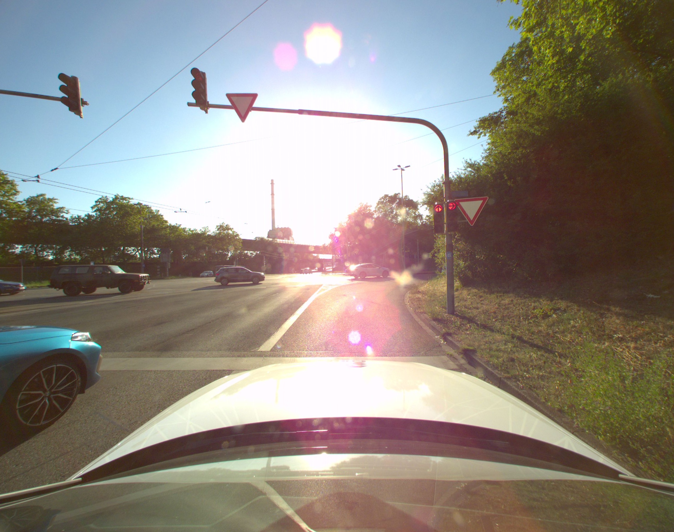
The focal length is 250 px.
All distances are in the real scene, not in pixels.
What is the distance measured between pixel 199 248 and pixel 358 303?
242 ft

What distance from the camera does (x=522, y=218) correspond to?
782cm

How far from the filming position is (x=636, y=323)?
396cm

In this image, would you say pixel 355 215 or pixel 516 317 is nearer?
pixel 516 317

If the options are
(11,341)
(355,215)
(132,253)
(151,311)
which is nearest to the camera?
(11,341)

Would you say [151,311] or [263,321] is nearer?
[263,321]

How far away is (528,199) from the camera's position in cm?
679

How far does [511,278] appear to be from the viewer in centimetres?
868

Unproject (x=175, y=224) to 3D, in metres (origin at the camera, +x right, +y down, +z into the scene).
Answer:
(-42.50, -10.23, 64.53)

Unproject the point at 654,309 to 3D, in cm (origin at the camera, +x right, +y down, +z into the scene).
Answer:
(508, 72, 409)

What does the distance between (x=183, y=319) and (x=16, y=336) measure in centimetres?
571

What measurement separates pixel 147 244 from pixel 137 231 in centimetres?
577

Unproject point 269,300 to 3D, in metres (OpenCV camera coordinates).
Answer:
(-3.22, 1.61, 11.30)

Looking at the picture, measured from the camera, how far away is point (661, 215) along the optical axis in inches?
226

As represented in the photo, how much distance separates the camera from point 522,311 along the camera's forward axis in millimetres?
5957

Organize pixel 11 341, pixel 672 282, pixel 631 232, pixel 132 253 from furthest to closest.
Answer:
pixel 132 253
pixel 631 232
pixel 672 282
pixel 11 341

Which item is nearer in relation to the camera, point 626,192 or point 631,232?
point 631,232

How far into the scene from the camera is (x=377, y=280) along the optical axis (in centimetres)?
2290

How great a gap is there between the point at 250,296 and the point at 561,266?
12.6 meters

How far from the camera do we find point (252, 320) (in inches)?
283

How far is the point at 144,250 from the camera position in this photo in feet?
183

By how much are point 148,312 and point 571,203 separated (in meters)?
13.7

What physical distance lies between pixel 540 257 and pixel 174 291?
817 inches
